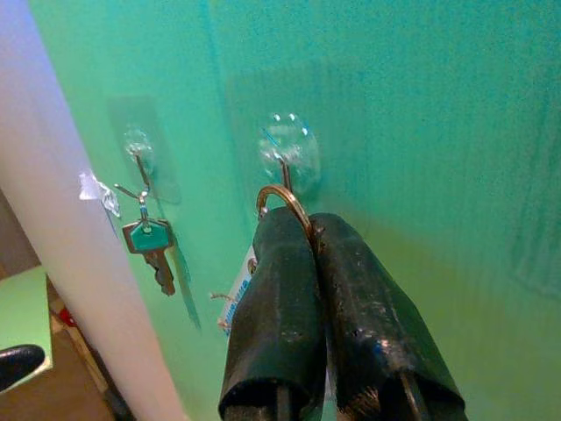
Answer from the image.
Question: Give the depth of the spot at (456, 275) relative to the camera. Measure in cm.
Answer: 9.9 centimetres

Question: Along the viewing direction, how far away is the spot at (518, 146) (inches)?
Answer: 3.0 inches

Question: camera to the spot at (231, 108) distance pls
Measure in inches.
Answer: 5.1 inches

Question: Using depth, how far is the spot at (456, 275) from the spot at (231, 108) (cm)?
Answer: 9.1 centimetres

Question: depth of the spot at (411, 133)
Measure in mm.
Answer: 90 millimetres

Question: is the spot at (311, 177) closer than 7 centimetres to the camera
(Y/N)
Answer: N

